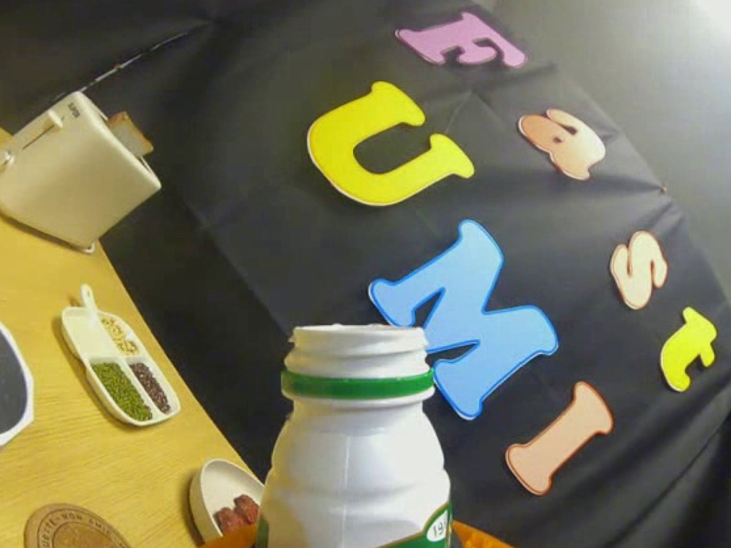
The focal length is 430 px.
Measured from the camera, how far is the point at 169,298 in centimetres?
82.2

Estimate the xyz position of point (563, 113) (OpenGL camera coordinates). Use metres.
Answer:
(0.550, 0.557, -1.064)

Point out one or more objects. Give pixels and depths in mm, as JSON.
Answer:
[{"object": "little white bowl", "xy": [226, 497], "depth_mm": 376}, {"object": "cream toaster", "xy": [71, 169], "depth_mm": 512}, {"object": "white plastic bottle", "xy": [353, 526], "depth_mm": 80}]

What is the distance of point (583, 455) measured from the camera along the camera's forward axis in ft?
2.580

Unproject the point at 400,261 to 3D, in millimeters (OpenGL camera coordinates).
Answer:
(71, 30, -871)

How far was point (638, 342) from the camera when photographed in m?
0.876

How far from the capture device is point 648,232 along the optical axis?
968 millimetres

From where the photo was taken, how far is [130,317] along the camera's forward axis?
0.631 metres

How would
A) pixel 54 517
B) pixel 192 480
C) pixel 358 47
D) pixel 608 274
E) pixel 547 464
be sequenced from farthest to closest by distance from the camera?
pixel 358 47 > pixel 608 274 > pixel 547 464 > pixel 192 480 > pixel 54 517

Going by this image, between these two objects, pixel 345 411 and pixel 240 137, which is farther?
pixel 240 137

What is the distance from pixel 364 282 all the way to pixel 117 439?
1.935 feet

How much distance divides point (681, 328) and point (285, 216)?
1023 mm

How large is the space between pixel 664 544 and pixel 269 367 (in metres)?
0.974

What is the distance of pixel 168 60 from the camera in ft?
3.362

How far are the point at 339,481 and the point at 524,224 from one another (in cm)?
93.3

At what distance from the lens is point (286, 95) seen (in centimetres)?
100.5

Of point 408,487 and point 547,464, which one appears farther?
point 547,464

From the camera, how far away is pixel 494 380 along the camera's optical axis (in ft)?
2.670
